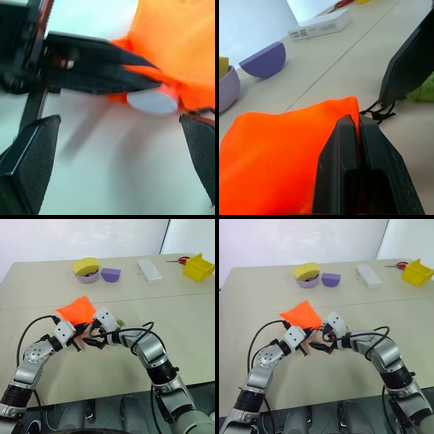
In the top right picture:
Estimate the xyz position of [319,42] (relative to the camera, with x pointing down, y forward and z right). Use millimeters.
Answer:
(-173, 471, -19)

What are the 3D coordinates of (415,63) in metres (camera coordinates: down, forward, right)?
(-0.030, 0.116, 0.061)

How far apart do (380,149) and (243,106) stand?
1.096 ft

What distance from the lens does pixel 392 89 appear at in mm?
124

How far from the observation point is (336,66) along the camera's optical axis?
1.026ft

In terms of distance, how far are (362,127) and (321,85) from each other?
0.207 m

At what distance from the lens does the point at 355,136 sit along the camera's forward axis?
2.82 inches

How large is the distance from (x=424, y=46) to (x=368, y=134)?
0.267 feet

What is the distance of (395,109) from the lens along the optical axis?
0.172 meters

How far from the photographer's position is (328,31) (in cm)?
48.3

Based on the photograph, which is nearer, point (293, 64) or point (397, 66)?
point (397, 66)

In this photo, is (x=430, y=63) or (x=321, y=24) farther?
(x=321, y=24)

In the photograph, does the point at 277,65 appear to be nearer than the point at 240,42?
Yes

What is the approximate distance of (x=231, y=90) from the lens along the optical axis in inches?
14.25

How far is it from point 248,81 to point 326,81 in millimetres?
262

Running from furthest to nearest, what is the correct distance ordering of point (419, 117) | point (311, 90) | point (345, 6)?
point (345, 6) > point (311, 90) > point (419, 117)

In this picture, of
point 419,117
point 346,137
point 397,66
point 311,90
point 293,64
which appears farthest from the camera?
point 293,64

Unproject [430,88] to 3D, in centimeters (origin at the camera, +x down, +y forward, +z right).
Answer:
(-1.8, 16.2, 9.9)

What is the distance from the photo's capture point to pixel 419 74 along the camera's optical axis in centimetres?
12.0

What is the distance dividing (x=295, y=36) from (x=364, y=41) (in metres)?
0.291

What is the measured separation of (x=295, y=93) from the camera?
0.298 m

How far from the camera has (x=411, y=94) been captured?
6.78 inches
